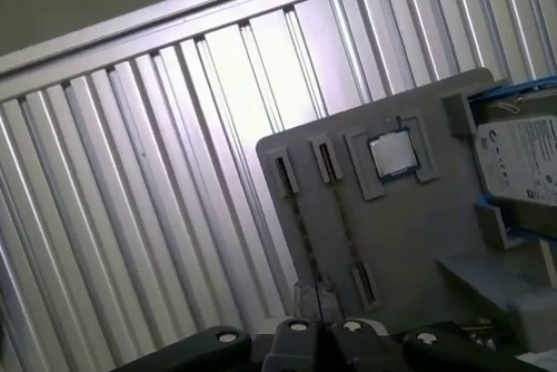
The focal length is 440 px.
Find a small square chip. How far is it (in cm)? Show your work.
Pixel: (391, 155)
Opposite edges: (387, 134), (399, 174)
Apparent span = sqrt((399 - 387)^2 + (174 - 134)^2) = 42 px
Physical span: about 3.3 cm
Distance = focal length * physical span / apparent span = 440 * 3.3 / 42 = 34.6 cm
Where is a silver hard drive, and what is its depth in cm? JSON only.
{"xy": [544, 168], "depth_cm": 27.4}
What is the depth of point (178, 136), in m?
0.37
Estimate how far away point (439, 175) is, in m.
0.36
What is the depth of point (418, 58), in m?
0.36
